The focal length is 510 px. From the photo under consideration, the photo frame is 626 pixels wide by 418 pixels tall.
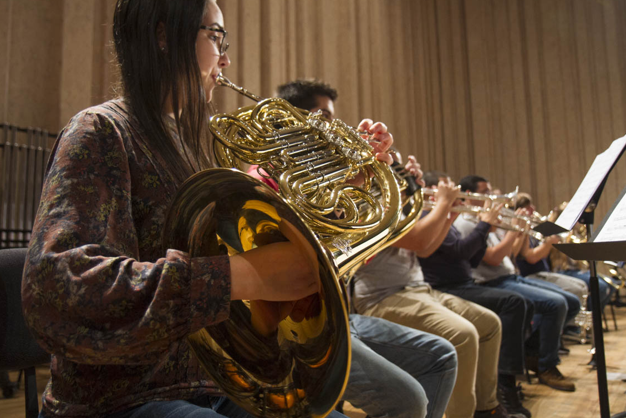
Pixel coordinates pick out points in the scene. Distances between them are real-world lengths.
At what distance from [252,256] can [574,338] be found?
495cm

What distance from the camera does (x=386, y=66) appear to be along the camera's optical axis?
21.2 ft

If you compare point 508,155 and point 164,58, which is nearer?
point 164,58

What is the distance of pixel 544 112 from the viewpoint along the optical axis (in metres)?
7.73

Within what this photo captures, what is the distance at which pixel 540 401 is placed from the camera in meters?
2.80

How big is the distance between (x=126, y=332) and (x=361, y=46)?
5.76m

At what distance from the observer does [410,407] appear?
4.62ft

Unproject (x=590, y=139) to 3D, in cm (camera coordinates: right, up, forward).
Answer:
(394, 100, 739)

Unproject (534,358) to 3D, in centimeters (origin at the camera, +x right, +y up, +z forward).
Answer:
(138, -93, 327)

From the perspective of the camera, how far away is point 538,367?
3.22 m

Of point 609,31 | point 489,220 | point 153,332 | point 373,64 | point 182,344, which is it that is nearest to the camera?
point 153,332

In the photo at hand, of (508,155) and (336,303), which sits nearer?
(336,303)

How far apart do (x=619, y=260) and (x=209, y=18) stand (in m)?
1.03

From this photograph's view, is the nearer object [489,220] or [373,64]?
[489,220]

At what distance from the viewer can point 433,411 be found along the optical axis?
5.40ft

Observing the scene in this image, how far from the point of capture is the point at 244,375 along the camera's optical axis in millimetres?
868

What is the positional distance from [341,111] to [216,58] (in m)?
4.59

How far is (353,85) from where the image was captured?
573 centimetres

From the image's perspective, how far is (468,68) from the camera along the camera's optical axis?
8.02 meters

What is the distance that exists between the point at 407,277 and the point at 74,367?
1.66 meters

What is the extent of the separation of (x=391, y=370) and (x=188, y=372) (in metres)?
0.71

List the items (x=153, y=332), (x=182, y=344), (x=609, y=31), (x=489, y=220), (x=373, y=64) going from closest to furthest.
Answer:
(x=153, y=332)
(x=182, y=344)
(x=489, y=220)
(x=373, y=64)
(x=609, y=31)

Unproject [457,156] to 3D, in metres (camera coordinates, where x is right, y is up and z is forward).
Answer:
(2.23, 0.82, 7.99)
